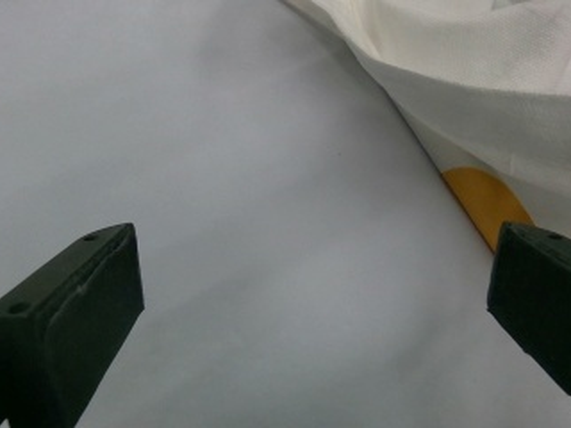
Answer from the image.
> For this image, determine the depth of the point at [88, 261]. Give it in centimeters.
approximately 7.3 cm
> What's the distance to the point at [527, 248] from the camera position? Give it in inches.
approximately 3.3 in
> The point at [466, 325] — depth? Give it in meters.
approximately 0.167 m
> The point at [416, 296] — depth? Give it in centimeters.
approximately 16.8 cm
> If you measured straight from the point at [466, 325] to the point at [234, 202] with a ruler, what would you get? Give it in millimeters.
approximately 113 mm
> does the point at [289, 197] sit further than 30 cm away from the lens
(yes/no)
no
